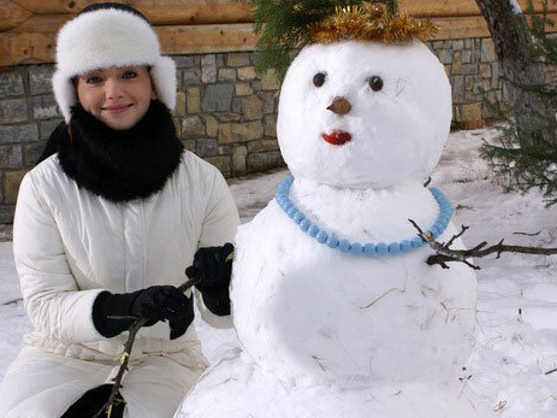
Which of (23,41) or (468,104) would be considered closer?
(23,41)

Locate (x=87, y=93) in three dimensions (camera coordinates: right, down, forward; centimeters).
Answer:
(-54, -33, 260)

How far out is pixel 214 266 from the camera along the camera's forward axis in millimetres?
2095

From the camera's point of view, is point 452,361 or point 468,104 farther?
point 468,104

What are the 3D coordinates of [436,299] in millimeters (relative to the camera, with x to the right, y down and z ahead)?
(320, 184, 1901)

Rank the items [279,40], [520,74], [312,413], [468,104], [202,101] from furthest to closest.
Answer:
[468,104] → [202,101] → [520,74] → [279,40] → [312,413]

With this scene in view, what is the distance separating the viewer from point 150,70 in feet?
8.90

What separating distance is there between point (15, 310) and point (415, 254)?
11.7 ft

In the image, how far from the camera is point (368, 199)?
196cm

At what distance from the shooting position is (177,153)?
268 cm

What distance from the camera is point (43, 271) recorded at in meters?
2.55

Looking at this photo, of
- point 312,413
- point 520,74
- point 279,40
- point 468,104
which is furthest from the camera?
point 468,104

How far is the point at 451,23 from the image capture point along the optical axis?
10.6 meters

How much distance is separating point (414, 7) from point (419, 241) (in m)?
8.51

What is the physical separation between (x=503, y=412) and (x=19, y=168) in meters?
4.49

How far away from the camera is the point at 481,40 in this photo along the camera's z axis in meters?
11.2

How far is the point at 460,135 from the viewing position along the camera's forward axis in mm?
10303

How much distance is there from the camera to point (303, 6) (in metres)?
2.12

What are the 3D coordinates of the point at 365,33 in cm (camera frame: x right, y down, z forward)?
(18, -37, 198)

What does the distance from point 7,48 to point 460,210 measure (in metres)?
3.40

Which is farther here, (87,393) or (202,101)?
(202,101)

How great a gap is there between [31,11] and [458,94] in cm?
582

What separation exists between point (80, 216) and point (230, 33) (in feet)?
19.0
